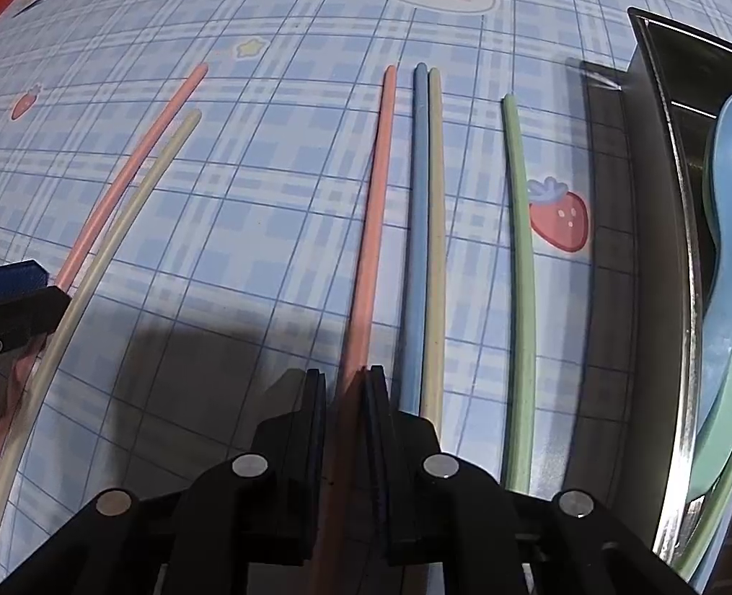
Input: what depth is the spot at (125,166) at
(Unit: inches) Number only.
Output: 6.8
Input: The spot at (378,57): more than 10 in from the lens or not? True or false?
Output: False.
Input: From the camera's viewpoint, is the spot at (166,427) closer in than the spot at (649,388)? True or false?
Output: False.
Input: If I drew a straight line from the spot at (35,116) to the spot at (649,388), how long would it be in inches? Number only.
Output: 13.2
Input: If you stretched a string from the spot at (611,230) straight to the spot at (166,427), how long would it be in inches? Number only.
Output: 6.6
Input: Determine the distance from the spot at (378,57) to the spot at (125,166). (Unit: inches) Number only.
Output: 5.0
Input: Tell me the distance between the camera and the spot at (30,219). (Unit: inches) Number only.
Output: 6.8
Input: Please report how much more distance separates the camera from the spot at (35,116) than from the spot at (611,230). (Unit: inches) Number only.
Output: 2.5
